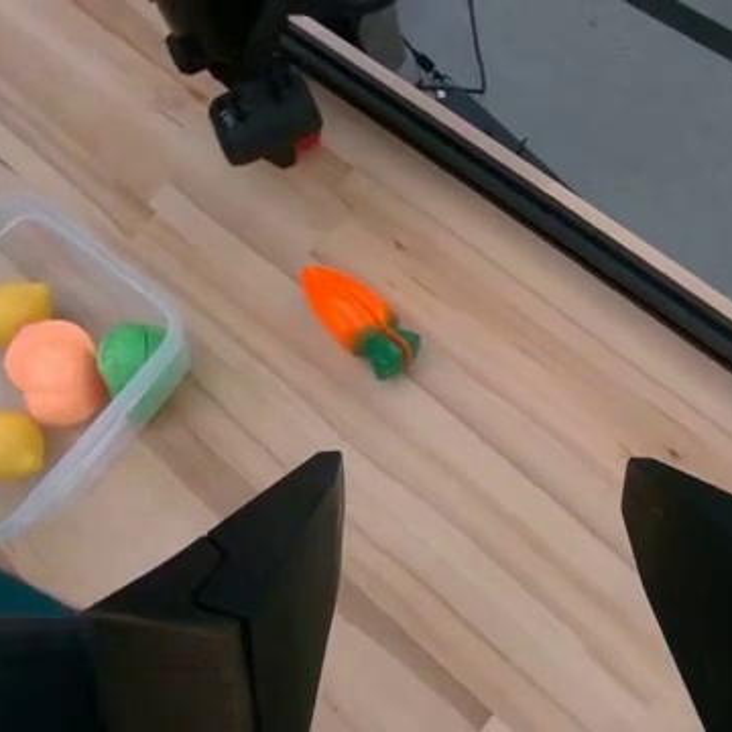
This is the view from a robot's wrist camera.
- In the left-right direction, how far is the orange toy carrot near (x=358, y=318) from the fingers, in centimetres? A rough figure will do.
- 4 cm to the left.
- 70 cm forward along the gripper axis — would that still leave it short of the orange toy carrot near (x=358, y=318)? (Y/N)
- N.
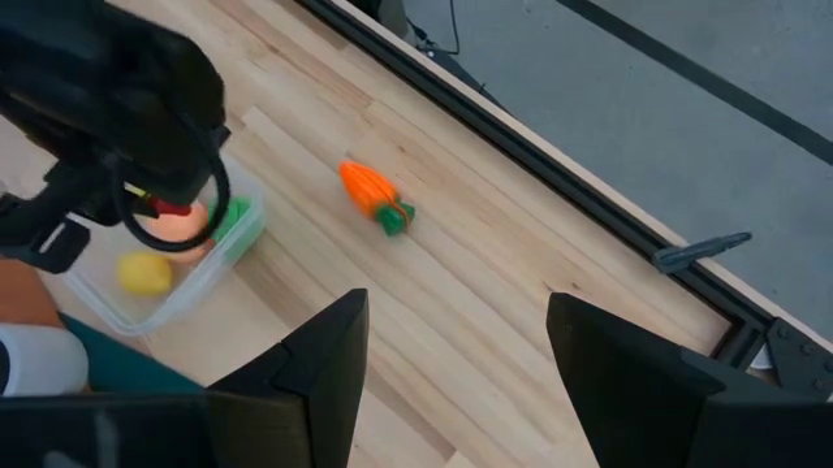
- In the left-right direction, how far is the orange toy carrot near (x=374, y=195) from the fingers, in centimetres? A rough figure will do.
- 5 cm to the left.
- 15 cm forward along the gripper axis — would that still leave it short of the orange toy carrot near (x=374, y=195)? (Y/N)
- Y.
